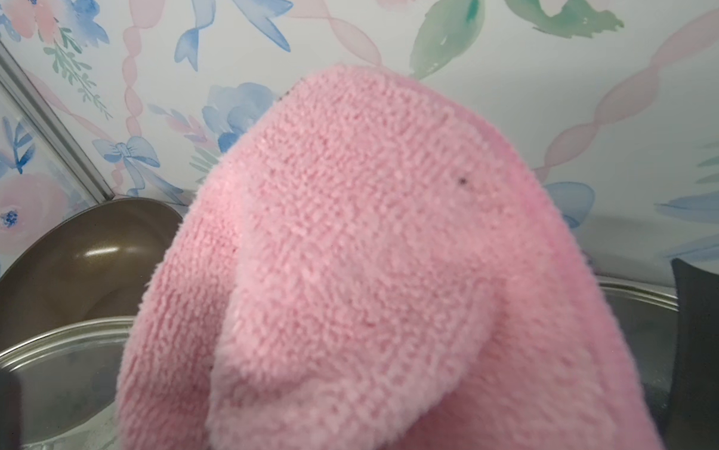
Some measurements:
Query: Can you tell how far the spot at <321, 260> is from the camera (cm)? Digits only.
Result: 7.6
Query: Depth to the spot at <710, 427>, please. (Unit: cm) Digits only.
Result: 26.8
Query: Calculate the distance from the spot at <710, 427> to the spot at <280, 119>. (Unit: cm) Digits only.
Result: 30.1
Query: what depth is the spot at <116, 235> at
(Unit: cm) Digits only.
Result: 55.0
